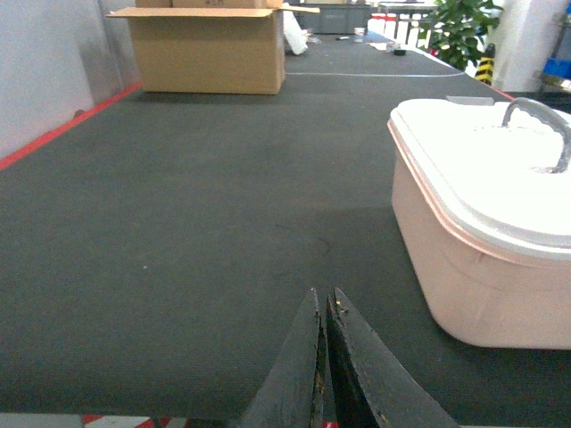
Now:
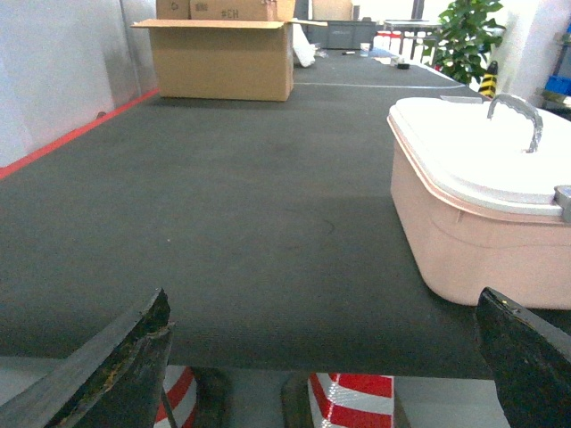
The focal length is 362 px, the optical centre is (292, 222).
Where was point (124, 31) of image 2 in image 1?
[101, 20]
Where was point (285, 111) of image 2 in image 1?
[276, 105]
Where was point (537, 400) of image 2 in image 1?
on the gripper
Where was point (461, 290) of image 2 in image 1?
[476, 331]
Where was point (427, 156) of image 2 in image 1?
[437, 179]
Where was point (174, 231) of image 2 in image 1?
[152, 255]
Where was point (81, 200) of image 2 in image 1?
[50, 217]
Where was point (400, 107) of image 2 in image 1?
[402, 112]
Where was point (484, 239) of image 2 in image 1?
[507, 283]
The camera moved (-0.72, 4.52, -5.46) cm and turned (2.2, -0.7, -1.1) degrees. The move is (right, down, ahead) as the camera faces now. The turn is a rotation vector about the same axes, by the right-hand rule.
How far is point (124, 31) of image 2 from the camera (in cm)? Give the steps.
Match in image 1: (101, 20)
Lens distortion: small
Without the rotation = (101, 20) rotated by (-2.2, 0.7, 1.1) degrees = (114, 36)
Disparity in x = 114 − 124 = -10 px
Pixels from centre = 114 − 292 = -178 px
Depth = (focal length × move right − pixels from centre × move ahead) / disparity = (362 × (-0.72) − (-178) × (-5.46)) / (-10) = (-260.64 − 971.88) / (-10) = -1232.52 / (-10) = 123.3 cm
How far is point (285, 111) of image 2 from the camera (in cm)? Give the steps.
Match in image 1: (276, 105)
Lens distortion: small
Without the rotation = (276, 105) rotated by (-2.2, 0.7, 1.1) degrees = (283, 120)
Disparity in y = 120 − 111 = 9 px, too small to triangulate
Depth by eye ≈ 114.3 cm
